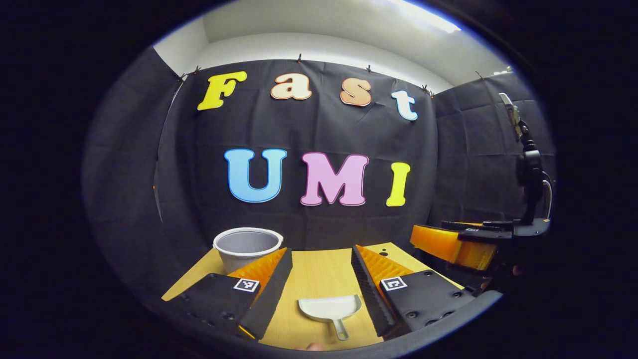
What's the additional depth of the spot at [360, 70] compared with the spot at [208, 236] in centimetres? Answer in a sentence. The spot at [360, 70] is more remote from the camera than the spot at [208, 236] by 10.9 centimeters.
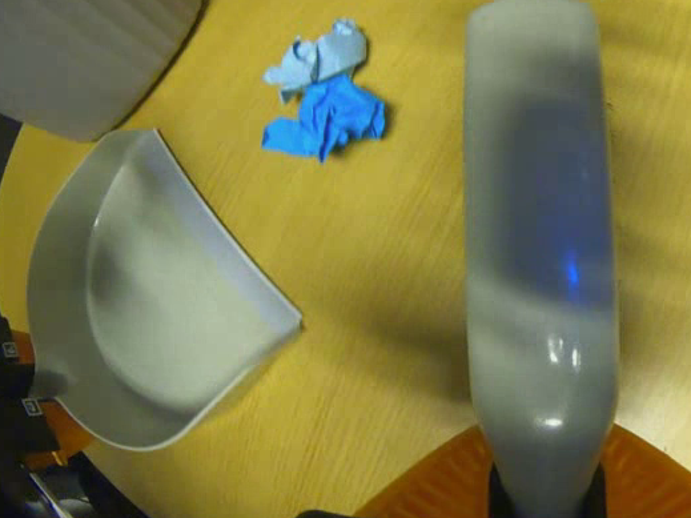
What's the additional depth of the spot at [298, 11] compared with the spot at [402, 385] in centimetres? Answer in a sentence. The spot at [298, 11] is more remote from the camera than the spot at [402, 385] by 6.2 centimeters.
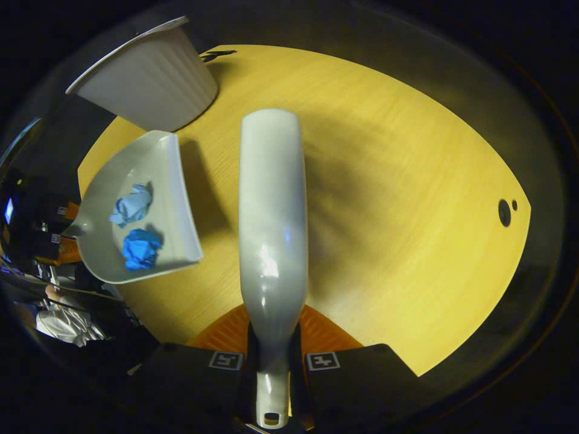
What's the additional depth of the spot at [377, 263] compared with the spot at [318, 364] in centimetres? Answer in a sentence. The spot at [377, 263] is more remote from the camera than the spot at [318, 364] by 10.1 centimeters.
